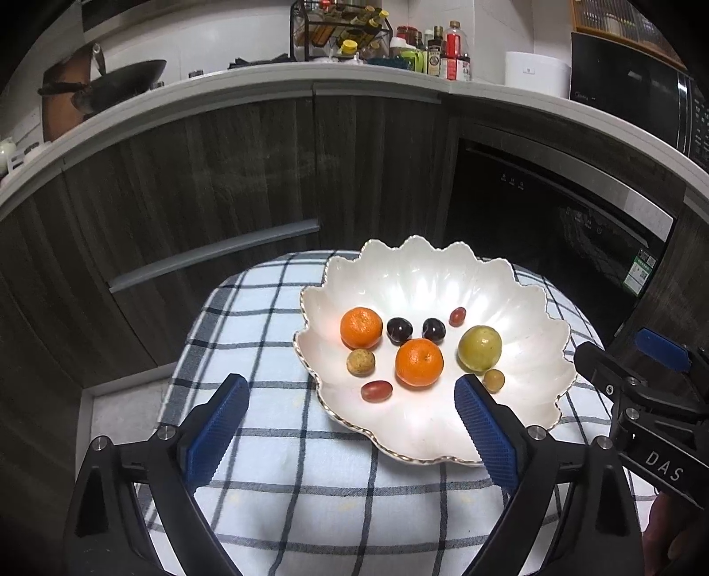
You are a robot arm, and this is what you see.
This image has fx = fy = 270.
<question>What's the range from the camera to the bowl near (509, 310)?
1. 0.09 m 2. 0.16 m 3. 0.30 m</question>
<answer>3. 0.30 m</answer>
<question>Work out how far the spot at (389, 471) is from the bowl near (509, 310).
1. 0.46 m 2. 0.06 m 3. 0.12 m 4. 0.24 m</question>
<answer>4. 0.24 m</answer>
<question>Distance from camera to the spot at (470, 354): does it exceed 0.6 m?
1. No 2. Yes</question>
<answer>1. No</answer>
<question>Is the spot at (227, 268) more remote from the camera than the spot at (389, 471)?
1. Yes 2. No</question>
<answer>1. Yes</answer>
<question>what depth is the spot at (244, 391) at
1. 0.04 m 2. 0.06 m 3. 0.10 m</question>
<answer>3. 0.10 m</answer>
